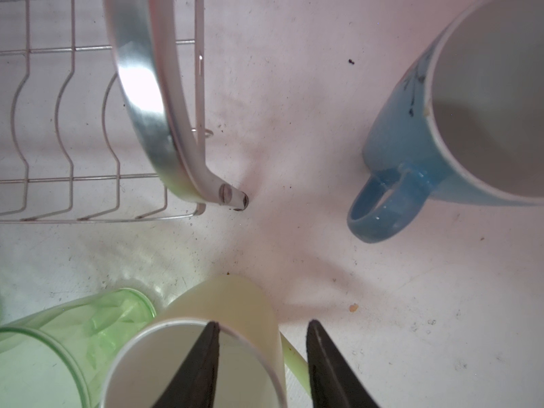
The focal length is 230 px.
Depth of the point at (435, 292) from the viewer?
Roughly 195 millimetres
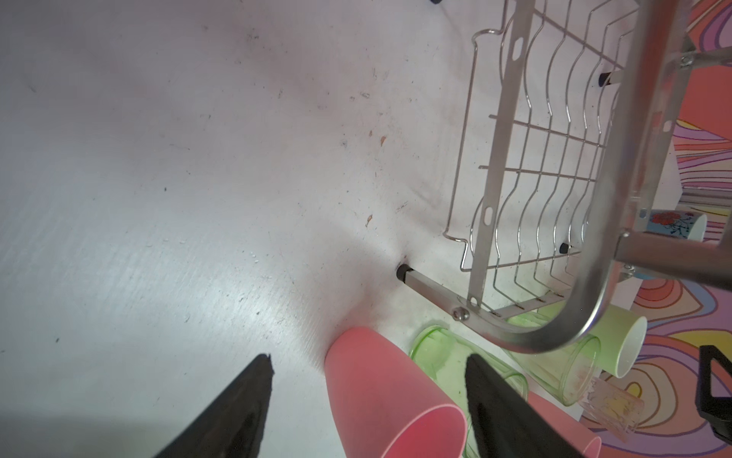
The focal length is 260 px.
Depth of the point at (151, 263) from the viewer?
Roughly 156 millimetres
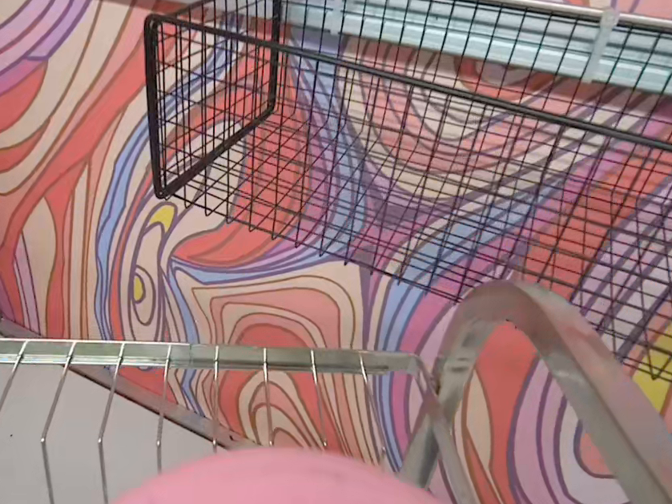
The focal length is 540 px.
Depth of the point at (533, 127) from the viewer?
Roughly 395 millimetres
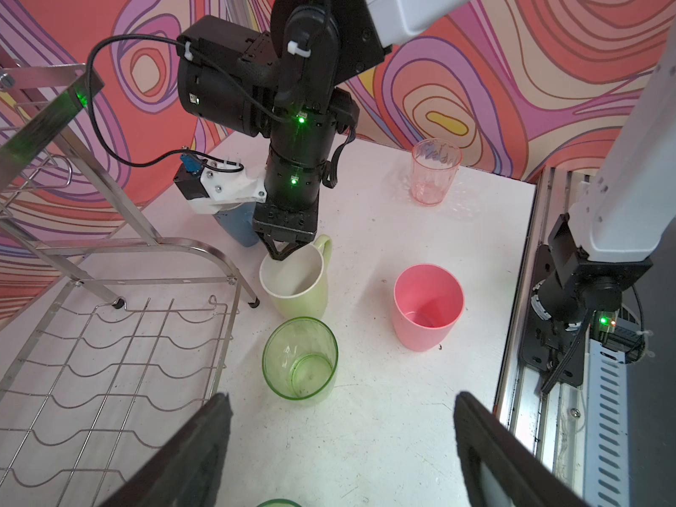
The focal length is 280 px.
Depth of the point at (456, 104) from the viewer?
Roughly 571 millimetres
